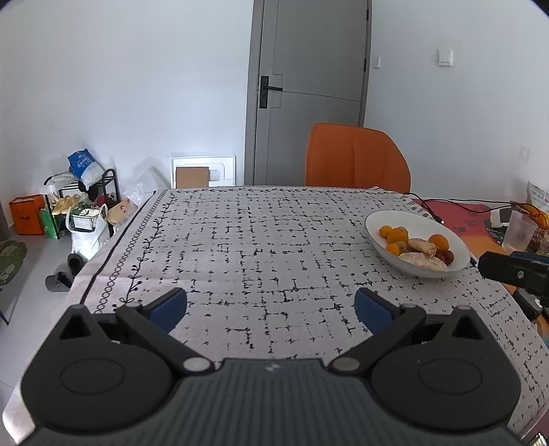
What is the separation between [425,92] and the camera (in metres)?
1.045

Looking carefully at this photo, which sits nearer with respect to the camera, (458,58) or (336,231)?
(336,231)

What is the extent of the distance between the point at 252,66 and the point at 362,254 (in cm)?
159.7

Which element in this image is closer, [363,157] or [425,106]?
[363,157]

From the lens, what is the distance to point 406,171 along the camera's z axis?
0.916 m

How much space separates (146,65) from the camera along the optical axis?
1338 millimetres

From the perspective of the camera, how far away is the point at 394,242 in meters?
0.387

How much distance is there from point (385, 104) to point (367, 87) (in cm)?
29.4

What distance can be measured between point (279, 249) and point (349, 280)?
0.118 metres

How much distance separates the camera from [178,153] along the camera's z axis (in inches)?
67.10

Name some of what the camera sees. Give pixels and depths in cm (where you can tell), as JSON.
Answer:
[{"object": "rack", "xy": [116, 184], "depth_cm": 169.3}, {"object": "orange chair", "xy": [357, 158], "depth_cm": 94.5}, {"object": "white bowl", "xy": [377, 220], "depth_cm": 45.2}, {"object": "clear cup", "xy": [520, 235]}]

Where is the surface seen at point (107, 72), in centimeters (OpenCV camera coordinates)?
(-117.8, -112.3, 128.7)

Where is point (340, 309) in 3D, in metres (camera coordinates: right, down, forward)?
(0.083, 0.098, 0.293)

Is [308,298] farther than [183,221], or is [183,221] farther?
[183,221]

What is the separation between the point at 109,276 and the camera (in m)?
0.303

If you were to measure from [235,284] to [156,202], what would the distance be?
32.2 centimetres

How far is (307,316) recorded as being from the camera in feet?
0.928

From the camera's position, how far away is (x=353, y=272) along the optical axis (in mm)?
358
